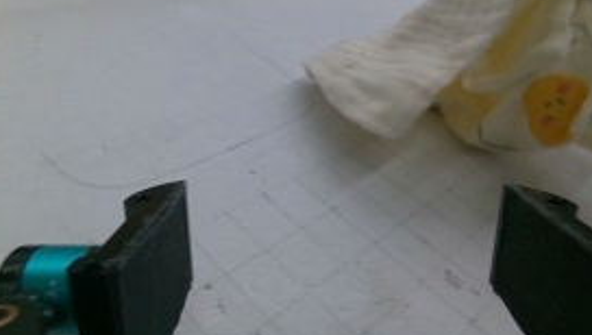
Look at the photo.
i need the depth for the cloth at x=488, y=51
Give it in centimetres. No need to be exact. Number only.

23

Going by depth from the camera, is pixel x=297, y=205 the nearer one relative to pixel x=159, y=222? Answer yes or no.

no

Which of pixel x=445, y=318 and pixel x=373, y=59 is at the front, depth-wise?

pixel x=445, y=318

